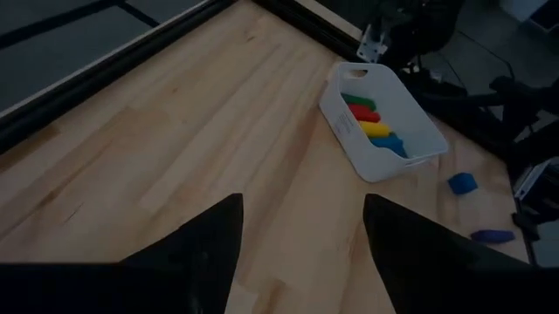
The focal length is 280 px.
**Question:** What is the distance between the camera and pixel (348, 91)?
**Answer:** Roughly 53.8 centimetres

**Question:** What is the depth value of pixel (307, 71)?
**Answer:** Roughly 56.6 centimetres

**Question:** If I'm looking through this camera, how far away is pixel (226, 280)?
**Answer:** Roughly 8.3 centimetres

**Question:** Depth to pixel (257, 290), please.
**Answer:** Roughly 29.9 centimetres

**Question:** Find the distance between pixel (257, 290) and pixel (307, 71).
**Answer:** Roughly 42.2 centimetres

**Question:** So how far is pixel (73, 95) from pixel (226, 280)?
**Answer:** Roughly 35.6 centimetres

